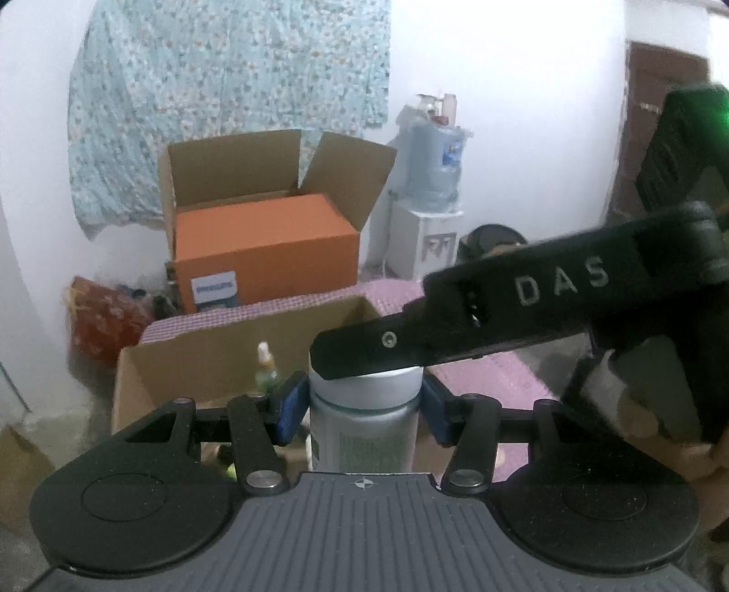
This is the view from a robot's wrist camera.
The jar seen at (364,436) lies at roughly 12.3 cm from the camera.
Of the surface at (551,229) and the surface at (337,336), the one with the larger depth is the surface at (551,229).
Of the surface at (136,298) and the surface at (566,173), the shallower in depth is the surface at (136,298).
The surface at (234,344) sits 36.8 cm from the camera.
Measured from the camera, the surface at (280,424) is 10.0 cm away.
The vector from the jar seen at (364,436) to the surface at (566,173) has a length of 251.3 cm.
Measured from the camera, the surface at (122,92) is 82.0 cm away.
